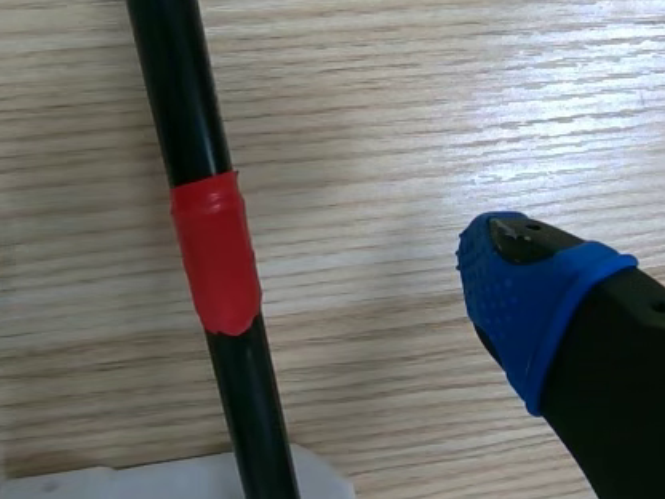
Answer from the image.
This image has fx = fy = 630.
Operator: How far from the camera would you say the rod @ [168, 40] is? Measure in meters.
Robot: Somewhere near 0.096 m.
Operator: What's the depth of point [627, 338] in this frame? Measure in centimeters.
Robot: It's about 8.2 cm away.
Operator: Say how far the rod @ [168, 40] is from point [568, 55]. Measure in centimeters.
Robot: 10.2 cm or so.
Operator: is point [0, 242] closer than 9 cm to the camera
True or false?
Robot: False.
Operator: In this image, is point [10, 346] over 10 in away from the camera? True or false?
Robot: False.
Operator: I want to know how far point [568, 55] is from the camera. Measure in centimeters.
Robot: Around 15.3 cm.
